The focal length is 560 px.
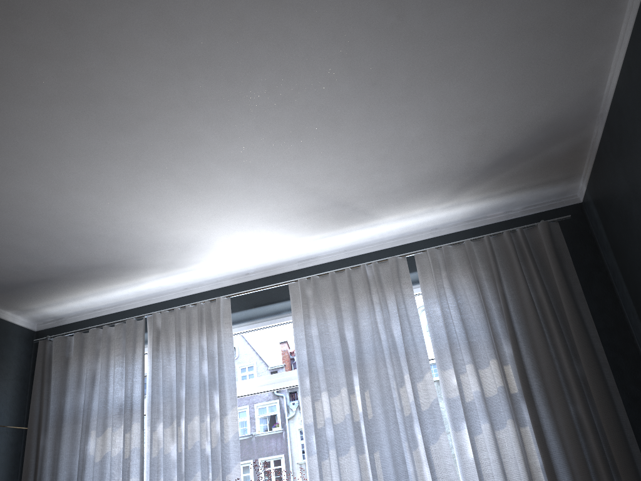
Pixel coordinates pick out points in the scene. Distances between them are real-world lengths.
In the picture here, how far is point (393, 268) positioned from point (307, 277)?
0.61 metres

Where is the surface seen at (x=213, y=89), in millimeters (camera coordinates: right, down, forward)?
(-475, -706, 2457)

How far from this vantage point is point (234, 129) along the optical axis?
271cm

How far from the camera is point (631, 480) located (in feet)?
9.33

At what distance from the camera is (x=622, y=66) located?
8.42 ft

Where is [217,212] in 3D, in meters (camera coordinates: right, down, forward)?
(-0.62, -0.23, 3.37)

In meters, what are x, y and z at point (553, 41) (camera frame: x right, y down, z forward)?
(1.03, -0.92, 2.45)

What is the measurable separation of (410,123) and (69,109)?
1.62 meters

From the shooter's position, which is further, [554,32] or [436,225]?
[436,225]

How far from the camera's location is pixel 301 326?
3743 mm

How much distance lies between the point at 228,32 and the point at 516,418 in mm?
2496

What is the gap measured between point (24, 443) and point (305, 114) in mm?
3347

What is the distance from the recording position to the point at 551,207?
3759mm

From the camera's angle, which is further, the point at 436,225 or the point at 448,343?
the point at 436,225

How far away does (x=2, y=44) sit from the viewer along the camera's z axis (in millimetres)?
2109

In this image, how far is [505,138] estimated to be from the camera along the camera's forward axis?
306cm

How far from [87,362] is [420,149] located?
2843 millimetres

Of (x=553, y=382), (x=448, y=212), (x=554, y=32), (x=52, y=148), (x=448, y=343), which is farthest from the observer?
(x=448, y=212)

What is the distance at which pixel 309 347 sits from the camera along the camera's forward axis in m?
3.61

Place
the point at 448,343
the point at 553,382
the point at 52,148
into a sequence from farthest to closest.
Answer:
the point at 448,343
the point at 553,382
the point at 52,148

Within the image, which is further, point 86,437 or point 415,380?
point 86,437

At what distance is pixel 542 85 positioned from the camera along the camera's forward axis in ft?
8.88

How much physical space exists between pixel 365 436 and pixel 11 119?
8.18 feet
